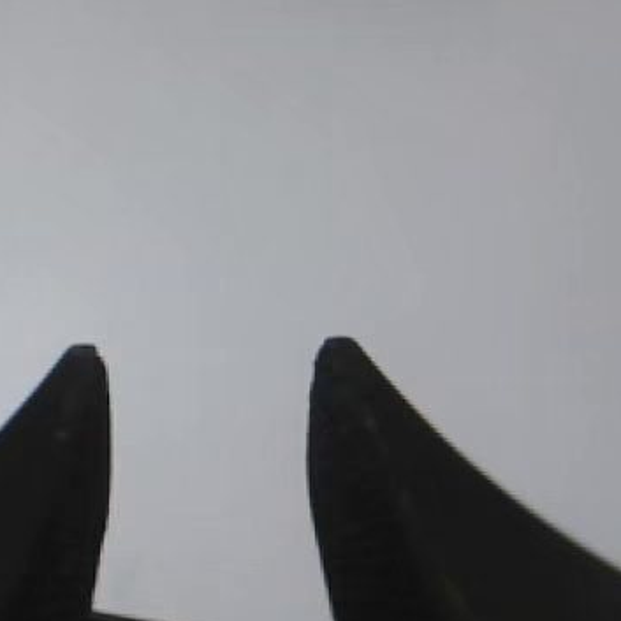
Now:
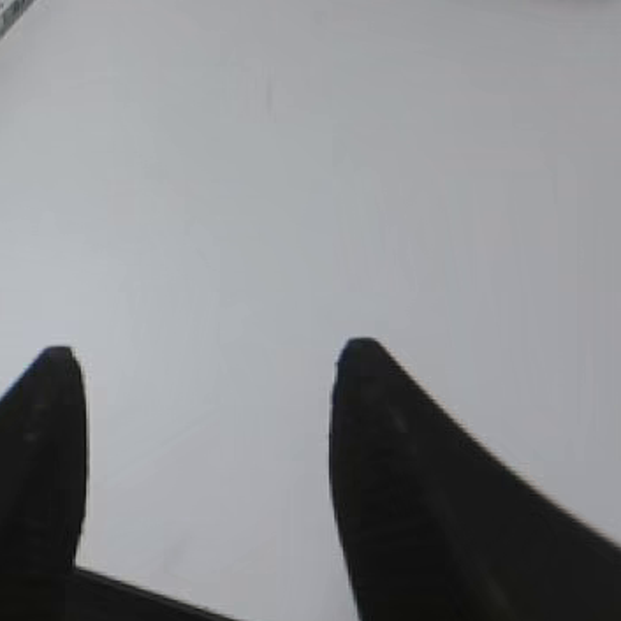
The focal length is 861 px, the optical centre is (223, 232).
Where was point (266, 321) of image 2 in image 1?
[204, 329]
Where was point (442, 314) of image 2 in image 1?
[375, 300]
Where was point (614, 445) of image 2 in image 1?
[552, 408]
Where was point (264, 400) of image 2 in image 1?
[211, 408]
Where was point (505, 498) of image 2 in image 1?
on the gripper
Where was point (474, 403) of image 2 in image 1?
[415, 384]
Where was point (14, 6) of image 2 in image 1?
out of view
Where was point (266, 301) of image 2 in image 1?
[202, 309]
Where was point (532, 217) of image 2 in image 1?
[451, 195]
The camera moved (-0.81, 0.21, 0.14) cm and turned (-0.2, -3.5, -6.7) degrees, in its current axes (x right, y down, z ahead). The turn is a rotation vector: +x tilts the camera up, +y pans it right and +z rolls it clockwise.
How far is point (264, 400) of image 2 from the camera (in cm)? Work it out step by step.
Match in image 1: (211, 408)
Lens distortion: small
Without the rotation = (211, 408) rotated by (0.2, 3.5, 6.7) degrees = (243, 405)
Shift in x = 243 - 264 = -21 px
Pixels from centre = 243 - 223 = 20 px
Depth = (focal length × move right - pixels from centre × move ahead) / shift = (861 × (-0.81) - 20 × 0.14) / (-21) = (-697.41 - 2.8) / (-21) = -700.21 / (-21) = 33.3 cm
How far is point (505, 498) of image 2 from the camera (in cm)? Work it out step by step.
Match in image 1: it moves with the camera, so can't triangulate
Estimated depth ≈ 8.1 cm
